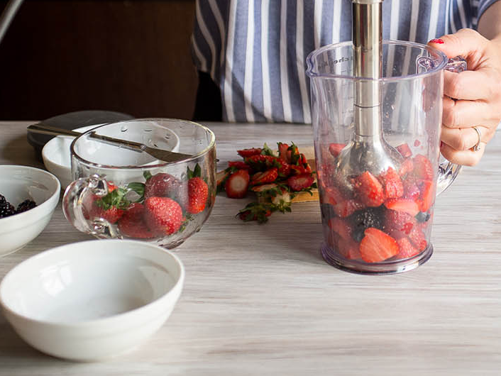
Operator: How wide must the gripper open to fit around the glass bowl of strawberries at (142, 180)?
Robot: 4.1 inches
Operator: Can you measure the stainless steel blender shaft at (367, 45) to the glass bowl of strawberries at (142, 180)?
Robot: 8.5 inches
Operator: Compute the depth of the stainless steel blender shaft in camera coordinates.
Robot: 38.5 inches
